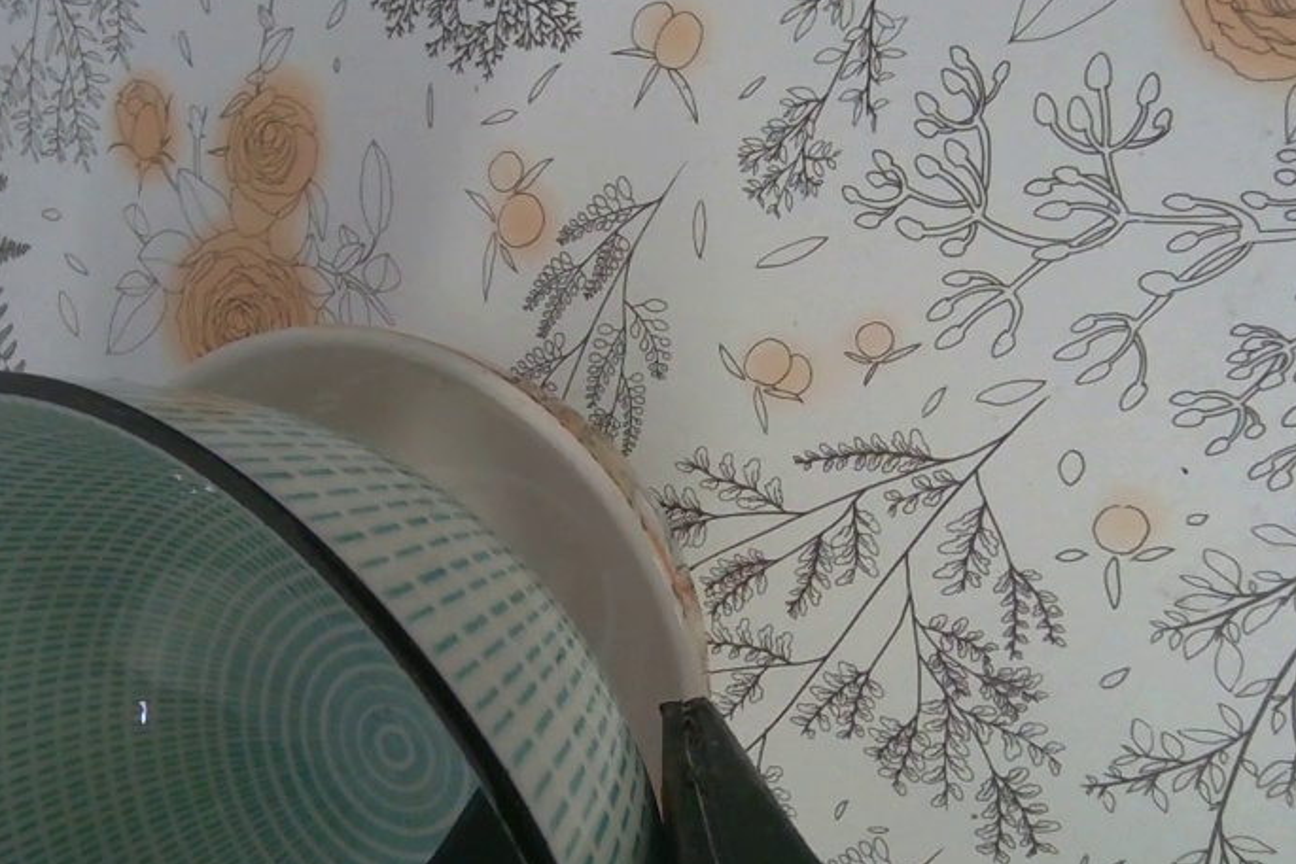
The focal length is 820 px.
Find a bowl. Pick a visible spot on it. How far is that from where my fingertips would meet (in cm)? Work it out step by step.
Where the fingertips would meet: at (620, 742), depth ≈ 9.5 cm
Bowl: at (375, 382), depth ≈ 16.3 cm
Ahead = object depth − fingertip depth = 16.3 − 9.5 = 6.8 cm
Right of the fingertips ≈ -4.7 cm
Down from the fingertips ≈ -4.7 cm
Total distance = √(ahead² + right² + down²) = √(6.8² + (-4.7)² + (-4.7)²) = 9.5 cm
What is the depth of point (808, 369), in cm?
15.9
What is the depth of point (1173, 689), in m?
0.145
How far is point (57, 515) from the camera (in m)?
0.107
